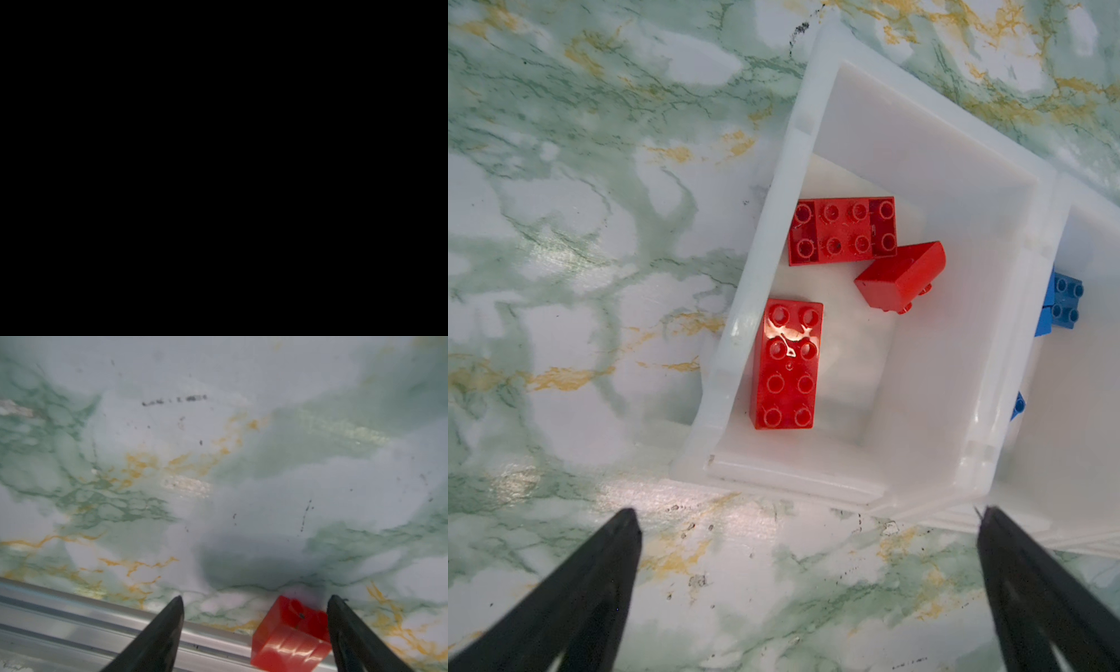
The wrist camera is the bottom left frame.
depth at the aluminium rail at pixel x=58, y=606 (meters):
0.148
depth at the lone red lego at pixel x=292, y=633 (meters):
0.092
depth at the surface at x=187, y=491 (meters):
0.093
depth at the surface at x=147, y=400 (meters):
0.082
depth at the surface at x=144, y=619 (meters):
0.136
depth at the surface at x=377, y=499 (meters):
0.072
